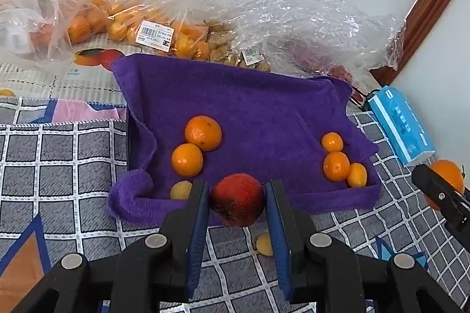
To get to the spot where the small red fruit at (237, 198) is, the purple towel at (275, 119) should go, by the camera's axes, 5.7 cm left, 3.0 cm down and 28.5 cm back.
Taking the small orange at (335, 167) as reference, the small red fruit at (237, 198) appears on the left side in the photo.
direction to move the blue tissue pack at (411, 142) to reach the small orange at (335, 167), left or right: left
